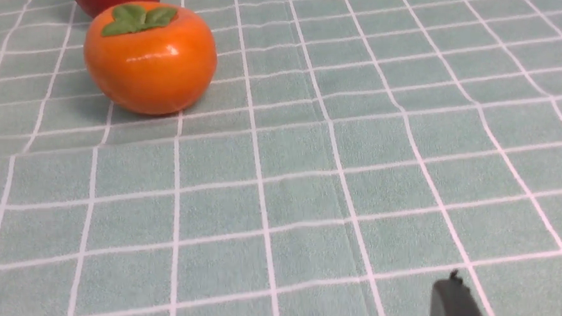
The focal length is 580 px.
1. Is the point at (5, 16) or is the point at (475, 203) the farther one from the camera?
The point at (5, 16).
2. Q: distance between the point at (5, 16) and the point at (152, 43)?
Approximately 262 millimetres.
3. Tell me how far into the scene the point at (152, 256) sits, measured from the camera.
Approximately 298 millimetres.
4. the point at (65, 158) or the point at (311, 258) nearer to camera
The point at (311, 258).
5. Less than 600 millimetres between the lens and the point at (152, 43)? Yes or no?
Yes.
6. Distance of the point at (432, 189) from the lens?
Approximately 320 millimetres.
